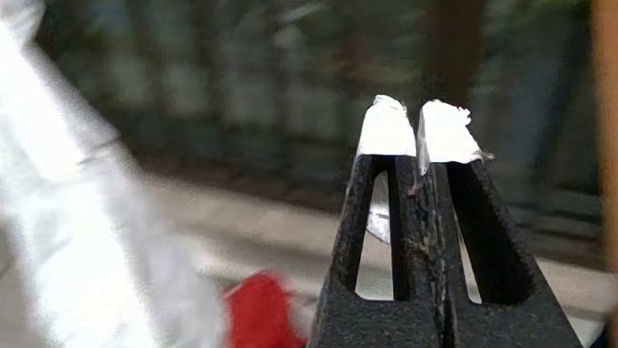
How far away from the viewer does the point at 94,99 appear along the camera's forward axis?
4.697ft

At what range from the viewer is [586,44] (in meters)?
0.874

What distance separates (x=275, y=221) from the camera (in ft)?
4.291

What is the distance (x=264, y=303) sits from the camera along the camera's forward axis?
1.081 meters

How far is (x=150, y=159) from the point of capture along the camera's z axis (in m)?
1.449

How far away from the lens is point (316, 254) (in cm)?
125.3

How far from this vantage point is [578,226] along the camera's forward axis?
1.146m

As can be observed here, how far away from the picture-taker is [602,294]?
111.0 centimetres
